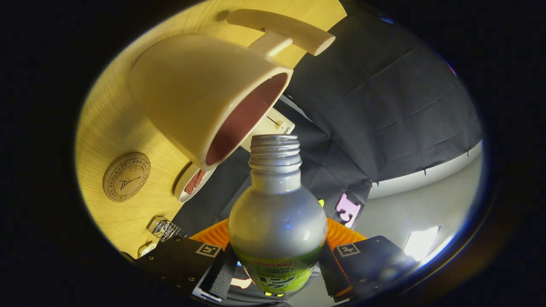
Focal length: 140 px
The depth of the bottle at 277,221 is 3 inches.
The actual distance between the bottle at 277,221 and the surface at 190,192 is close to 17 inches.
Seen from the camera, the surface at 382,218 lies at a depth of 61 inches.
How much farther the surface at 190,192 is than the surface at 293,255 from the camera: 13 inches.
